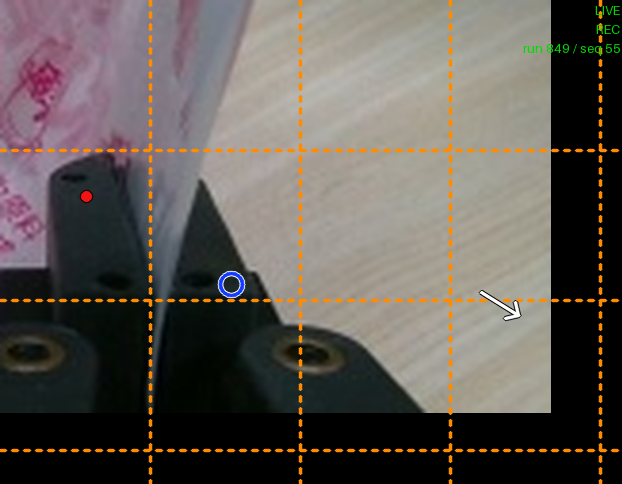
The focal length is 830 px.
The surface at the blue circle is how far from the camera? 3.3 inches.
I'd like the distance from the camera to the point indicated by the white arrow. 7.0 inches.
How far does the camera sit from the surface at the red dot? 3.8 inches.
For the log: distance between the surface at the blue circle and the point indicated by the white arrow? 4.2 inches.
